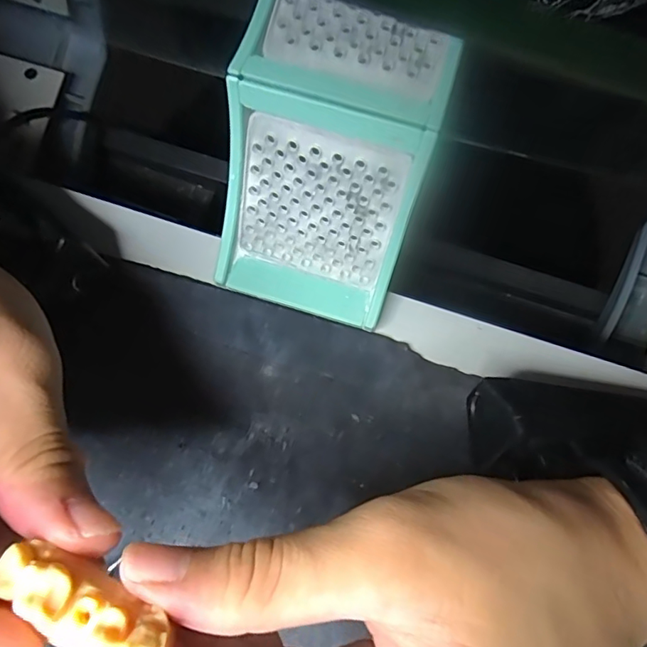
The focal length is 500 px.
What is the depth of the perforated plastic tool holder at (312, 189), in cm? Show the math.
Opposite edges: (228, 86), (436, 143)
Real span ~ 8.7 cm
Apparent span = sqrt((436 - 228)**2 + (143 - 86)**2) = 216 px
Depth = focal length * real span / apparent span = 500 * 8.7 / 216 = 20.1 cm
